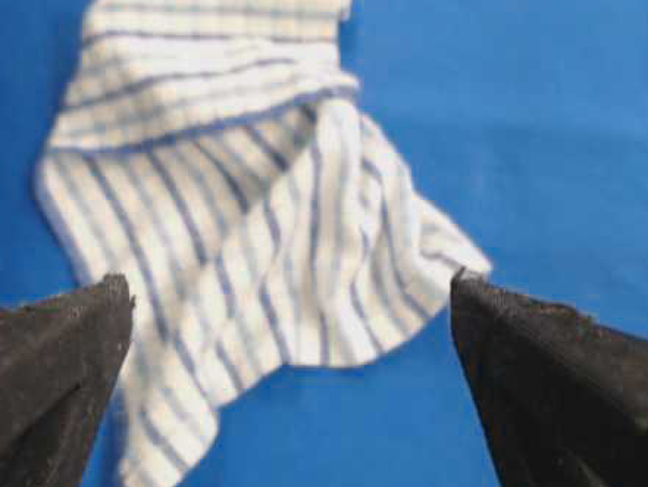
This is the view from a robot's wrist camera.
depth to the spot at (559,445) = 0.134 m
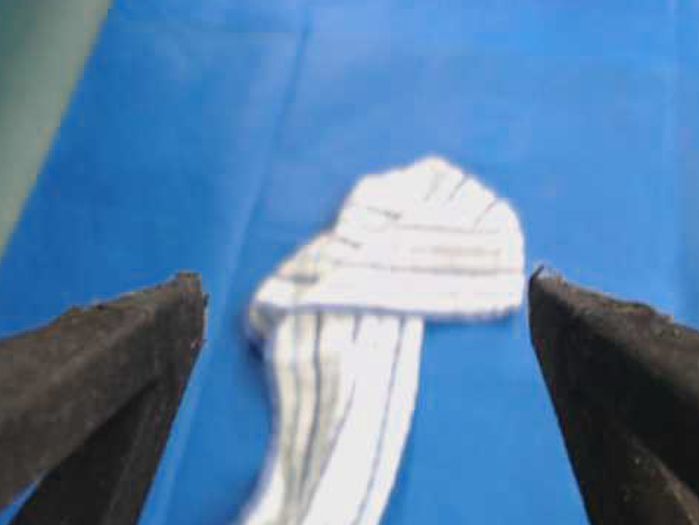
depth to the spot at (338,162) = 0.666 m
